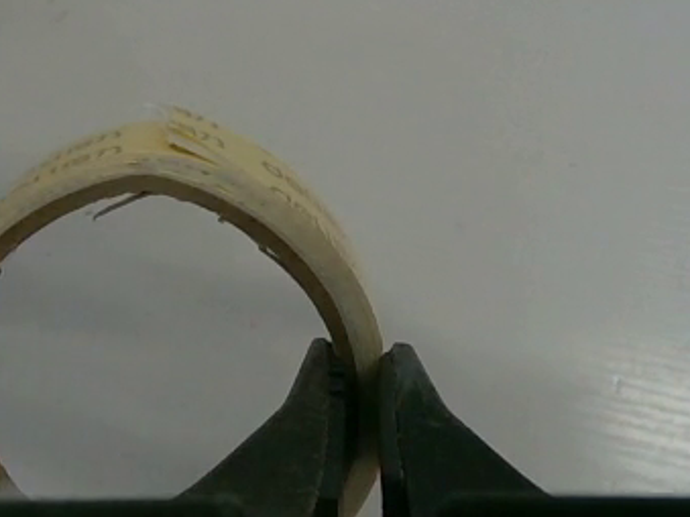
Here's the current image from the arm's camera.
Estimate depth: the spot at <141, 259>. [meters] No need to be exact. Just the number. 0.35
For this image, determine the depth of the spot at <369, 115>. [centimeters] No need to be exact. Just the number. 34
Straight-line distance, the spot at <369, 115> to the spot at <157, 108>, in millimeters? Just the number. 100
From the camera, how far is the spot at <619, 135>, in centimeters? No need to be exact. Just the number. 31
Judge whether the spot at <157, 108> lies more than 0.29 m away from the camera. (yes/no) yes
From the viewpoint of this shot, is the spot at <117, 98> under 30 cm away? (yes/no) no
